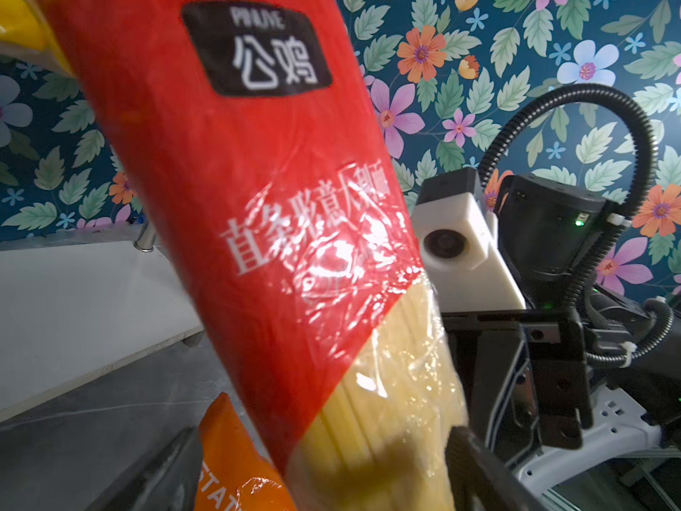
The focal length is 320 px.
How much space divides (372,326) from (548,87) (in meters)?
0.690

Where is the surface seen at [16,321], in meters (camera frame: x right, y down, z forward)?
(-0.346, 0.066, 0.321)

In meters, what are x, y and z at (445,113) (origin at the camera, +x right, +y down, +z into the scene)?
(0.206, -0.261, 0.635)

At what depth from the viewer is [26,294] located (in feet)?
1.150

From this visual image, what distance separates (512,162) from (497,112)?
9.4cm

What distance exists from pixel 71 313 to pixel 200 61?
0.430 m

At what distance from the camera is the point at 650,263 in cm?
62.6

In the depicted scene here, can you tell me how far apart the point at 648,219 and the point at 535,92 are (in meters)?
0.309

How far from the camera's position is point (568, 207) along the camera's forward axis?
0.187 metres

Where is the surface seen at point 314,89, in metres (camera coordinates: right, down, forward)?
(-0.008, -0.043, 0.088)

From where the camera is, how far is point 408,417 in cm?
9.4

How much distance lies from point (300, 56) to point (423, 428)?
0.352 ft

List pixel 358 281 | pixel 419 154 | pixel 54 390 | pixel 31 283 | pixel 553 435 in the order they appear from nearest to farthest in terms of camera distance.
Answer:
1. pixel 358 281
2. pixel 553 435
3. pixel 54 390
4. pixel 31 283
5. pixel 419 154

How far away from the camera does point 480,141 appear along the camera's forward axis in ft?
2.085

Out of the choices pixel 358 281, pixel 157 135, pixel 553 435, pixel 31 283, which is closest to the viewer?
pixel 157 135

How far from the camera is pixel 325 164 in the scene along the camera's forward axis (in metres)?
0.088

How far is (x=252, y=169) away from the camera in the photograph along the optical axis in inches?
2.91

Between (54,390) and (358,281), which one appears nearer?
(358,281)

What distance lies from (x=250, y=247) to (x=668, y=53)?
2.618 ft

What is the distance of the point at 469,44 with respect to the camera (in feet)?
1.962

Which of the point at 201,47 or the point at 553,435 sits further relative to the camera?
the point at 553,435

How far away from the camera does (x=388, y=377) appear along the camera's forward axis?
9.2cm

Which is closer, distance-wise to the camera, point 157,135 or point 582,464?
point 157,135
